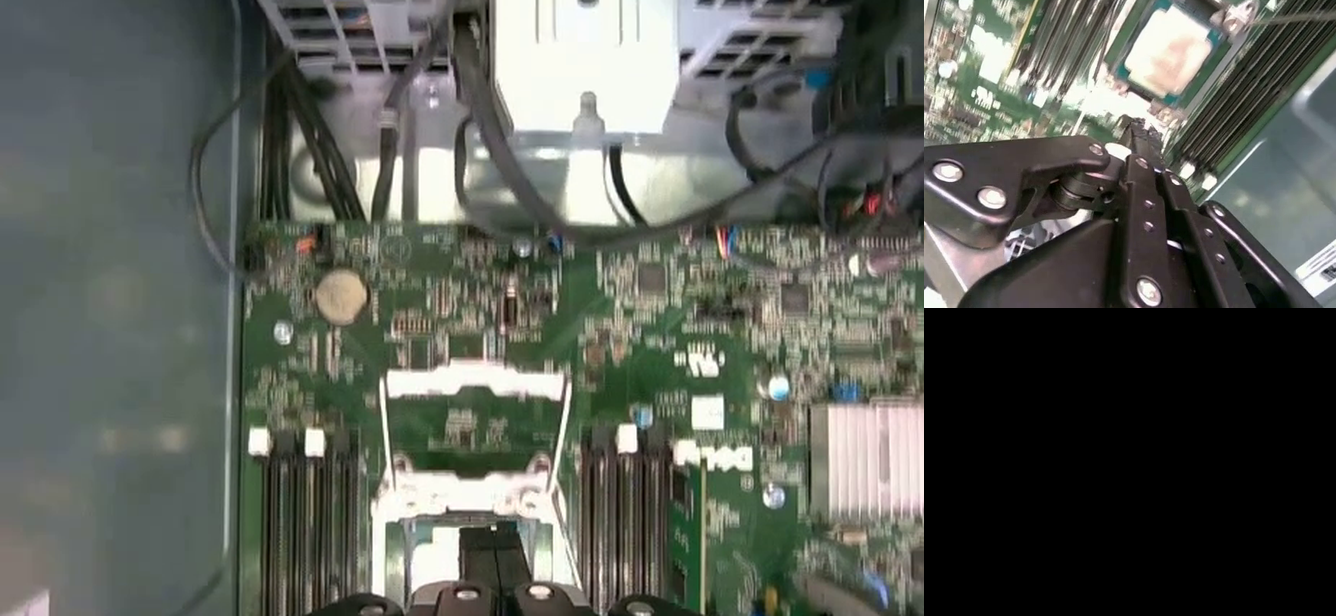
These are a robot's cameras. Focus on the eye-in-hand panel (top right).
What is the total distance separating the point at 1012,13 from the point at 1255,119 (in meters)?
0.175

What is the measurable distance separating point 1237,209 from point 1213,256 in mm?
142

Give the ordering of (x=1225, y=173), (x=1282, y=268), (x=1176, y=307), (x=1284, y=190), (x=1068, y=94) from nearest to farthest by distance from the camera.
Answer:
(x=1176, y=307), (x=1282, y=268), (x=1284, y=190), (x=1068, y=94), (x=1225, y=173)

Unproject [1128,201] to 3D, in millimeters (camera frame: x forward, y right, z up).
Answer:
(91, 0, -14)

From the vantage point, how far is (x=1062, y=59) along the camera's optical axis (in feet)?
0.648

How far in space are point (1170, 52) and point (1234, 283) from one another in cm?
14.9

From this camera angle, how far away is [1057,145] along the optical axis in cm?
10.4

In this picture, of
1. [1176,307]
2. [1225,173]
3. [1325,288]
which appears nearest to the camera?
[1176,307]

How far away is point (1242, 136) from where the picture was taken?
0.230 m

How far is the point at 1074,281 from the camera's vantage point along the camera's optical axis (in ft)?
0.207

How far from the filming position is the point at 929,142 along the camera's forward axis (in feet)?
0.789

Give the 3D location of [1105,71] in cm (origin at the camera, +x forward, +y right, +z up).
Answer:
(20.2, -1.6, 5.4)

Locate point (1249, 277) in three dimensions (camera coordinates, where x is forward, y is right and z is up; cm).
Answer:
(10.4, 4.0, -4.2)

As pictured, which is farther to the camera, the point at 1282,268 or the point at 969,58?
the point at 969,58

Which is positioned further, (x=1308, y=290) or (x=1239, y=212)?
(x=1239, y=212)

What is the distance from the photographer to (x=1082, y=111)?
0.219 metres

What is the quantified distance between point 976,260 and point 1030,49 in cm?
15.6

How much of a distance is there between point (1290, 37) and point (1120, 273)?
19.4 centimetres

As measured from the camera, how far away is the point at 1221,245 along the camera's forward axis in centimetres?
9.2

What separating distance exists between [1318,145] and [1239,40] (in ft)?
0.258

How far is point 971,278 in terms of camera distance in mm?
61

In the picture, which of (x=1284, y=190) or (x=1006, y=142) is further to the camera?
(x=1284, y=190)

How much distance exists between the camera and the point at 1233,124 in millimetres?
224
